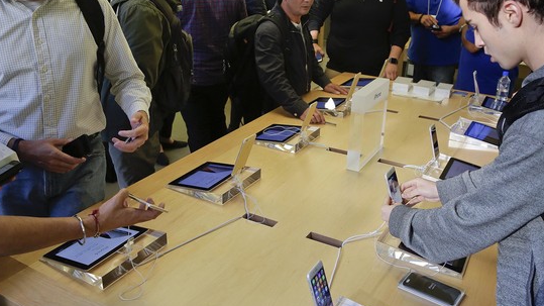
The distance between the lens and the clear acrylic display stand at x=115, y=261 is 1.69 m.
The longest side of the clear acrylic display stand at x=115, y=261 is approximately 0.26 m.
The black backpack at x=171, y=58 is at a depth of 2.43 m.
